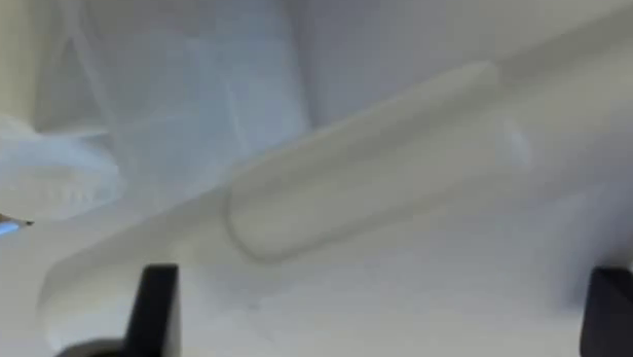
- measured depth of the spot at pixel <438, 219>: 14.3 cm
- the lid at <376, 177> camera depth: 14.0 cm
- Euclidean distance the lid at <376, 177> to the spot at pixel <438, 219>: 1.4 cm
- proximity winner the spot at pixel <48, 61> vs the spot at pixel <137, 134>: The spot at pixel <48, 61>
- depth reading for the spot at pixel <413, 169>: 13.8 cm
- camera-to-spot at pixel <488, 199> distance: 13.9 cm
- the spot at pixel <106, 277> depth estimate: 16.2 cm
